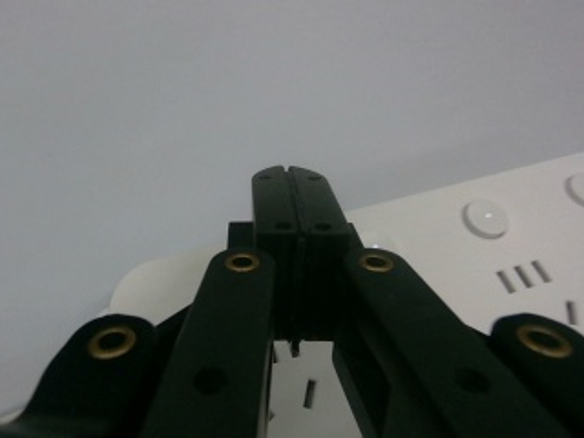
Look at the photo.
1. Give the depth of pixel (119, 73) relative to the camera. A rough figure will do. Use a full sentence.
Measured from the camera, pixel (119, 73) is 23cm away.
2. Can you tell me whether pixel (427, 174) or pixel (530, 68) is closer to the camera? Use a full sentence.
Comparing pixel (427, 174) with pixel (530, 68), the nearer to the camera is pixel (427, 174).
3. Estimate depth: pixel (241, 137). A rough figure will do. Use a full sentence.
The camera sees pixel (241, 137) at a depth of 20cm.
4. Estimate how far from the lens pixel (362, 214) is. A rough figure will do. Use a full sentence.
Measured from the camera, pixel (362, 214) is 14cm away.
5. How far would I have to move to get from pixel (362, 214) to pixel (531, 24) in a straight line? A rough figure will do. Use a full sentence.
The straight-line distance between pixel (362, 214) and pixel (531, 24) is 22cm.
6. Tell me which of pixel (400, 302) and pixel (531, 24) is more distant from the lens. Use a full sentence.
Of the pair pixel (400, 302) and pixel (531, 24), the one farther out is pixel (531, 24).
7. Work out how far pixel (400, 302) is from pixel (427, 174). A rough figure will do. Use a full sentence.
A string stretched from pixel (400, 302) to pixel (427, 174) would measure 14cm.
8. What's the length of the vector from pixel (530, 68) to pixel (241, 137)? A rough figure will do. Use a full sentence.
Taking depth into account, pixel (530, 68) and pixel (241, 137) are 18cm apart.
